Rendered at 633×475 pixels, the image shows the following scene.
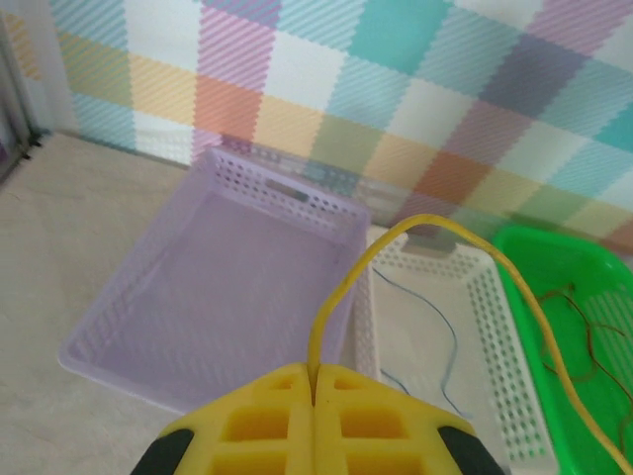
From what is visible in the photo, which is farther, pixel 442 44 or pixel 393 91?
pixel 393 91

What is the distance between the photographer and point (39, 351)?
41.4cm

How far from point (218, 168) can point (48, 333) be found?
0.298 m

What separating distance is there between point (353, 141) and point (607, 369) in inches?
21.17

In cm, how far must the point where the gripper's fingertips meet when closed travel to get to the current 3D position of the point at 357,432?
2.2

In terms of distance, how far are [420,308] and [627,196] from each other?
361mm

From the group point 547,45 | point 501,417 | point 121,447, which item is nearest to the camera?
point 121,447

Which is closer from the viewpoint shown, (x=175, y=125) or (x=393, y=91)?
(x=393, y=91)

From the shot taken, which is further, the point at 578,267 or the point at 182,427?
the point at 578,267

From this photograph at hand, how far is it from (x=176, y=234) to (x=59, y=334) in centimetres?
18.3

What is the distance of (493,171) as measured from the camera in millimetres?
577

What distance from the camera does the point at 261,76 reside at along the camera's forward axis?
498 mm

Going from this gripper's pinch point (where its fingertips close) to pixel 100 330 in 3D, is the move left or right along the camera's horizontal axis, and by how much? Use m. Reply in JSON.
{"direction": "left", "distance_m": 0.223}

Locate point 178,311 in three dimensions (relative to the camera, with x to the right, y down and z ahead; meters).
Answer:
(-0.164, 0.090, 0.481)

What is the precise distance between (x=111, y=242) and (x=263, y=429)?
508 millimetres

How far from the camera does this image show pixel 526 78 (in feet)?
1.519

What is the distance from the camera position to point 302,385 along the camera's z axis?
0.258 ft

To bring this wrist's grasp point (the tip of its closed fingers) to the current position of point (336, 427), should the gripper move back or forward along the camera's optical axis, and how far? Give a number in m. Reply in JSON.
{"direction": "back", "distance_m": 0.029}

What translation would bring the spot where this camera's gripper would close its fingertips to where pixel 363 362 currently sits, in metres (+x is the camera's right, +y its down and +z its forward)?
(0.063, 0.115, 0.378)

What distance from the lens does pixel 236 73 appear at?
1.634 feet

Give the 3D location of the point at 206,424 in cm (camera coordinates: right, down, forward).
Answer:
(-1.8, 3.1, 6.5)

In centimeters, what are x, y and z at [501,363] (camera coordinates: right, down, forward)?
(25.7, 16.8, 51.8)

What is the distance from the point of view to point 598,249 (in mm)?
641

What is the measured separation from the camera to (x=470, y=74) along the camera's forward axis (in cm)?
46.7

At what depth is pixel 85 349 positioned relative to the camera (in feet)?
1.272

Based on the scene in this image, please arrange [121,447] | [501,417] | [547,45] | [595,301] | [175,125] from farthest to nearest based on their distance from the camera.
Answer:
1. [595,301]
2. [175,125]
3. [501,417]
4. [547,45]
5. [121,447]

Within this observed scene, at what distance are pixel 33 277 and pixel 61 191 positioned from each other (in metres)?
0.137
